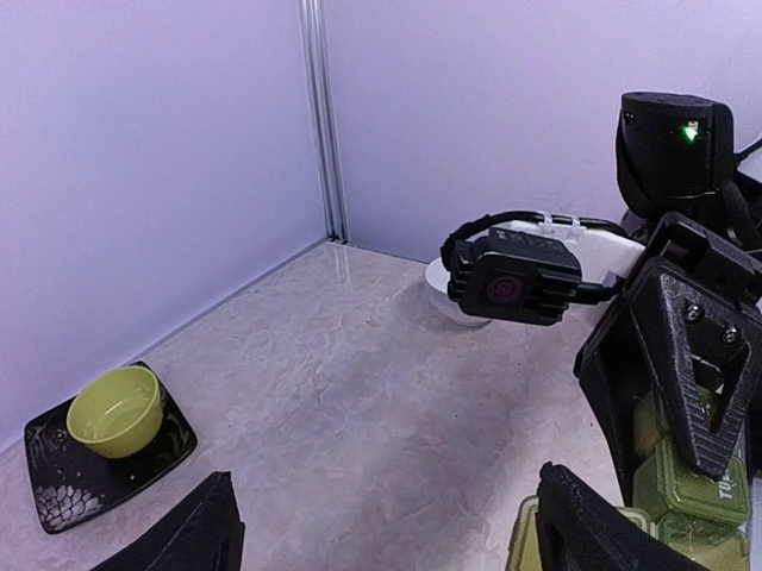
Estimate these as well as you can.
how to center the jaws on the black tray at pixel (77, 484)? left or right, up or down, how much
31.2 centimetres left and 23.5 centimetres down to line up with the black tray at pixel (77, 484).
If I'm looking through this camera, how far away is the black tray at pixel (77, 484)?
I'd estimate 31.7 centimetres.
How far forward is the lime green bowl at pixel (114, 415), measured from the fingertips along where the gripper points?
Approximately 22.5 centimetres.
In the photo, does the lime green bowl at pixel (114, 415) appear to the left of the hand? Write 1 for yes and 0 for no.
1
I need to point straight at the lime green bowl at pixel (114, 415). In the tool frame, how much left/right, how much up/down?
To line the gripper up with the lime green bowl at pixel (114, 415) in its own frame, it should move 29.9 centimetres left and 21.4 centimetres down.
